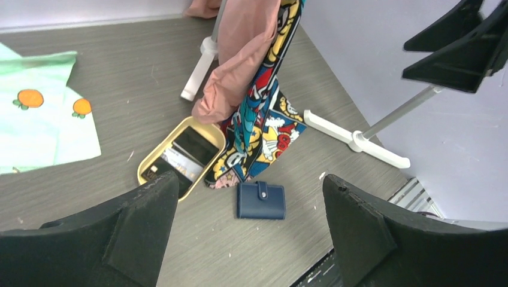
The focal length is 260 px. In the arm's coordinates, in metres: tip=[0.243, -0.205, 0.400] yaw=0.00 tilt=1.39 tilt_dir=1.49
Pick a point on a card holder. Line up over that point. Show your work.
Card holder: pixel (262, 200)
Spot straight below the gripper: (169, 251)
Error right in the picture ≈ 0.171 m
Error up in the picture ≈ 0.105 m
Picture right, in the arm's axes = (cos(yaw), sin(yaw)) = (cos(0.00), sin(0.00)) = (1.000, 0.000)
Picture up, in the arm's axes = (-sin(yaw), cos(yaw)) = (0.000, 1.000)
Move = error right × picture right + error up × picture up = 0.171 × (1.000, 0.000) + 0.105 × (0.000, 1.000) = (0.171, 0.105) m
New position = tip + move = (0.243, -0.205) + (0.171, 0.105) = (0.414, -0.100) m
Distance to move = √(0.171² + 0.105²) = 0.201 m
Lined up to begin with (within 0.02 m)? 0.201 ≥ 0.02, so no
